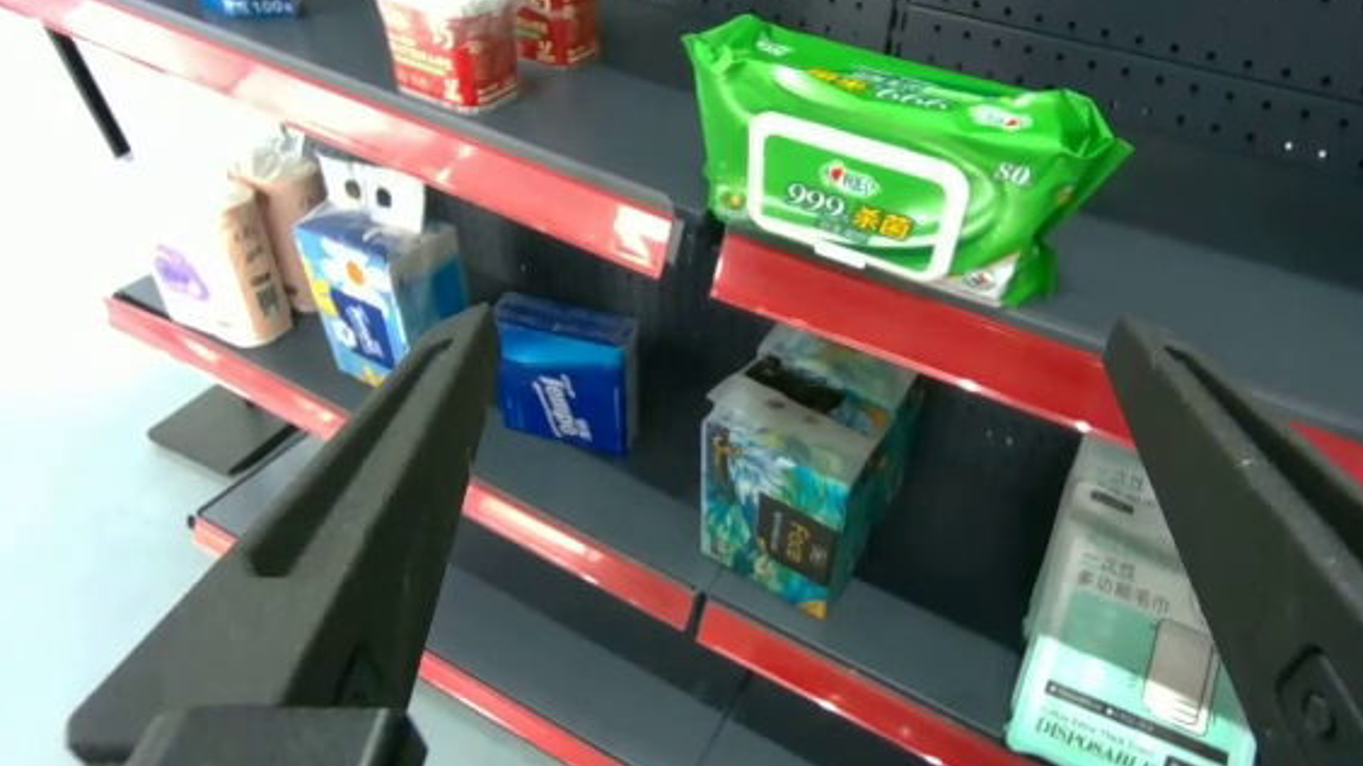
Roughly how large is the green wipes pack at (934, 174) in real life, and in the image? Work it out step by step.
True size ≈ 19.4 cm
Edges: (701, 121), (1080, 208)
Size in the image = √((1080 - 701)² + (208 - 121)²) = 389 px
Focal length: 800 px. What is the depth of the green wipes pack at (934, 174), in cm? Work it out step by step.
Depth = focal length × true size / size in the image = 800 × 19.4 / 389 = 39.9 cm
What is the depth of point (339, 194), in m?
0.865
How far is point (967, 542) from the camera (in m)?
0.787
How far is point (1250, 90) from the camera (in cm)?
55.8
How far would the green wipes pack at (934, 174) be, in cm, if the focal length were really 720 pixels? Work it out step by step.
Depth = focal length × true size / size in the image = 720 × 19.4 / 389 = 35.9 cm
